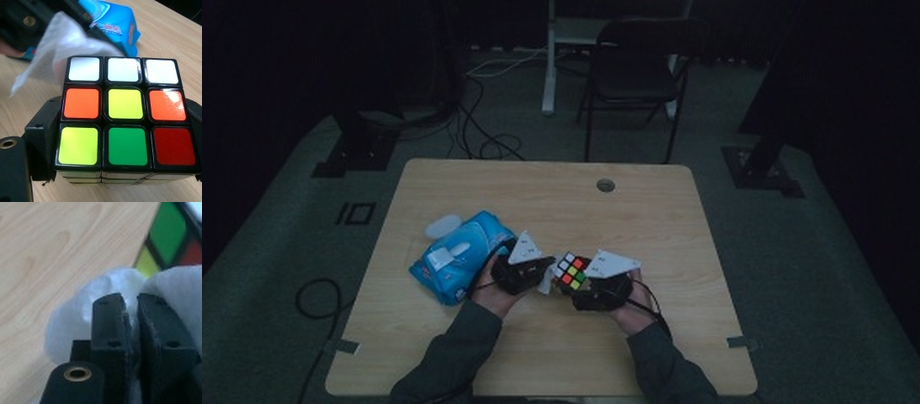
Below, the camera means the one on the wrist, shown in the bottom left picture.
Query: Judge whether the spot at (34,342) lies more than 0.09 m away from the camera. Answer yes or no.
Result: Yes.
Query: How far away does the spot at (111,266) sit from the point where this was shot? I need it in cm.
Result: Roughly 26.3 cm from the viewpoint.
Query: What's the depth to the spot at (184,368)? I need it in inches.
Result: It's about 3.0 in away.
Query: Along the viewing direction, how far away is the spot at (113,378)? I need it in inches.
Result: I'd estimate 3.0 in.
